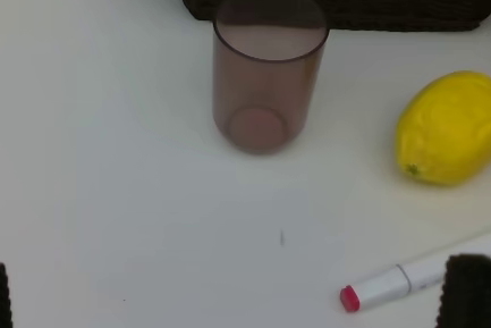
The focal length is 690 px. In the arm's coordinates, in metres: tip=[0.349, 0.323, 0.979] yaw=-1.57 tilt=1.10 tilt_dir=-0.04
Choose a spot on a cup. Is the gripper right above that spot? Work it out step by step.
Cup: at (270, 69)
Spot straight below the gripper: below the image
Error right in the image ≈ 0.046 m
Error up in the image ≈ 0.207 m
Image right, in the arm's axes = (cos(yaw), sin(yaw)) = (cos(-1.57), sin(-1.57)) = (0.001, -1.000)
Image up, in the arm's axes = (-sin(yaw), cos(yaw)) = (1.000, 0.001)
Move = error right × image right + error up × image up = 0.046 × (0.001, -1.000) + 0.207 × (1.000, 0.001) = (0.207, -0.046) m
Target = tip + move = (0.349, 0.323) + (0.207, -0.046) = (0.556, 0.277) m
Distance to move = √(0.207² + (-0.046)²) = 0.212 m
Lined up (within 0.02 m)? 0.212 ≥ 0.02, so no
